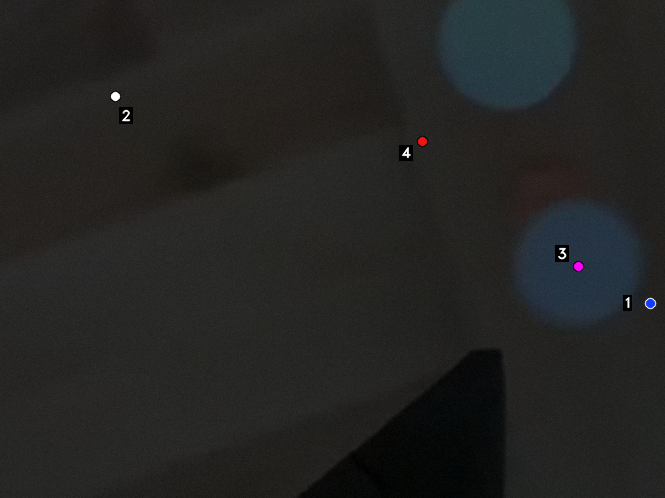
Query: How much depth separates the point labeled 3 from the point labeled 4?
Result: Something like 2.6 inches.
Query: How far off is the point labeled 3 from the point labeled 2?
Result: It's about 6.9 inches.
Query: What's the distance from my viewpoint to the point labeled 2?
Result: Close to 11.3 inches.
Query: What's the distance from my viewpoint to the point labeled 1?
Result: I'd estimate 9.3 inches.
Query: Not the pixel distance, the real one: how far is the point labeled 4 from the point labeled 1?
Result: Roughly 3.2 inches.
